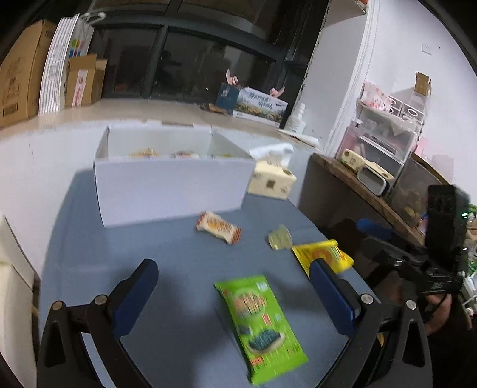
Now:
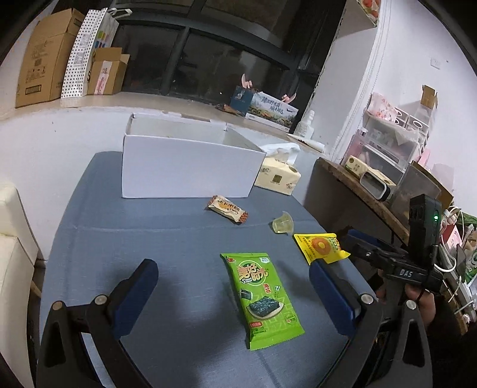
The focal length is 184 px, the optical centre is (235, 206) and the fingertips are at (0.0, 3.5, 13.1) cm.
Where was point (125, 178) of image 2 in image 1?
[104, 207]
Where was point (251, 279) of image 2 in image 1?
[249, 312]
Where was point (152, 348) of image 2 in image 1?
out of view
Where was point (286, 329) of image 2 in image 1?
[289, 360]
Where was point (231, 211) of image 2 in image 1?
[222, 231]
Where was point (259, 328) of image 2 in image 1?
[260, 364]
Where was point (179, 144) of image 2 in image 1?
[159, 164]
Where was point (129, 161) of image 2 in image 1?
[104, 190]
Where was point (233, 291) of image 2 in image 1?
[231, 327]
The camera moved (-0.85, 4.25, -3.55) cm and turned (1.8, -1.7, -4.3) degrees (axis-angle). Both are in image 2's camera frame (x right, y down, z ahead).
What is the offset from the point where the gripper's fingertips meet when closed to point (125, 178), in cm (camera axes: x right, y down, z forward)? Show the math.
Match in image 1: (104, 207)
Lens distortion: too large to triangulate
Depth: about 27.4 cm
Right of the camera: about -18.8 cm
Down from the camera: about -4.9 cm
From the fingertips = (right, down, depth) - fingertips = (-18.8, -4.9, 27.4) - (0.0, 3.5, 13.1) = (-18.8, -8.4, 14.3) cm
If I closed now, would that point be between the fingertips? no
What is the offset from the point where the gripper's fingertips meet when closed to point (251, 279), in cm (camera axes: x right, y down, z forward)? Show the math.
Match in image 1: (249, 312)
Lens distortion: too large to triangulate
Depth: about 23.7 cm
Right of the camera: about 2.2 cm
Down from the camera: about 10.0 cm
From the fingertips = (right, down, depth) - fingertips = (2.2, 10.0, 23.7) - (0.0, 3.5, 13.1) = (2.2, 6.5, 10.6) cm
If I closed now, would that point be between the fingertips? no
